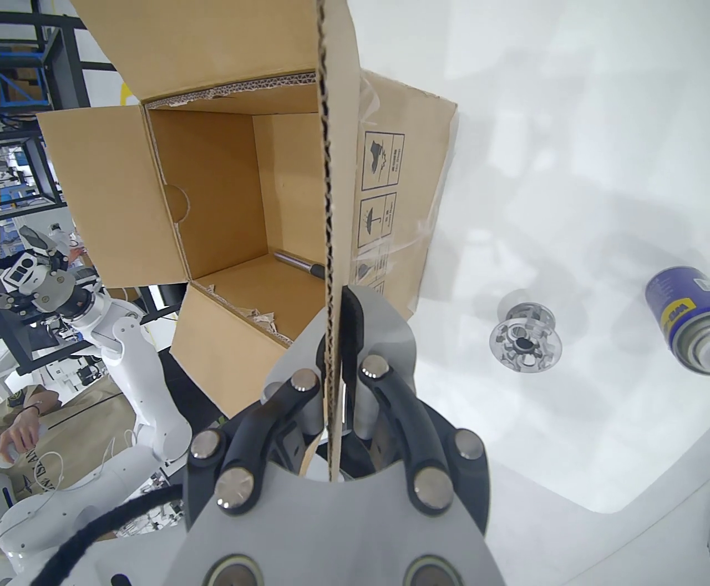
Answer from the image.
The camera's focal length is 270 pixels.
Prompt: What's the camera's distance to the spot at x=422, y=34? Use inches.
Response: Close to 9.1 inches.

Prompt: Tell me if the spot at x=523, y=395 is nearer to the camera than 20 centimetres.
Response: No.

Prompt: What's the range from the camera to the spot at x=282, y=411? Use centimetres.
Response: About 7.4 centimetres.

